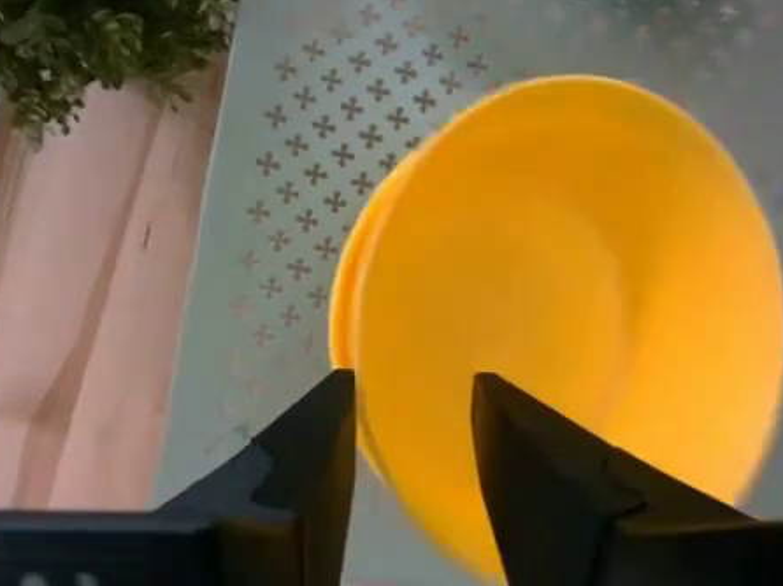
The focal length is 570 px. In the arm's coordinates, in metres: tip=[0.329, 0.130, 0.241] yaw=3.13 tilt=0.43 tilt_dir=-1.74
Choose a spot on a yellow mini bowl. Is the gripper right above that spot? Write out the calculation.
Yellow mini bowl: pixel (557, 264)
Going straight down, the gripper lands at: (365, 363)
Error right in the picture ≈ 0.045 m
Error up in the picture ≈ 0.034 m
Picture right, in the arm's axes = (cos(yaw), sin(yaw)) = (cos(3.13), sin(3.13)) = (-1.000, 0.012)
Picture up, in the arm's axes = (-sin(yaw), cos(yaw)) = (-0.012, -1.000)
Move = error right × picture right + error up × picture up = 0.045 × (-1.000, 0.012) + 0.034 × (-0.012, -1.000) = (-0.045, -0.033) m
Goal = tip + move = (0.329, 0.130) + (-0.045, -0.033) = (0.284, 0.097) m
Distance to move = √((-0.045)² + (-0.033)²) = 0.056 m
Lined up (within 0.02 m)? 0.056 ≥ 0.02, so no
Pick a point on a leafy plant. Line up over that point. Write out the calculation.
Leafy plant: pixel (7, 42)
Going straight down, the gripper lands at: (365, 363)
Error right in the picture ≈ -0.121 m
Error up in the picture ≈ 0.108 m
Picture right, in the arm's axes = (cos(yaw), sin(yaw)) = (cos(3.13), sin(3.13)) = (-1.000, 0.012)
Picture up, in the arm's axes = (-sin(yaw), cos(yaw)) = (-0.012, -1.000)
Move = error right × picture right + error up × picture up = -0.121 × (-1.000, 0.012) + 0.108 × (-0.012, -1.000) = (0.120, -0.109) m
Goal = tip + move = (0.329, 0.130) + (0.120, -0.109) = (0.449, 0.021) m
Distance to move = √(0.120² + (-0.109)²) = 0.162 m
Already lined up (within 0.02 m)? 0.162 ≥ 0.02, so no
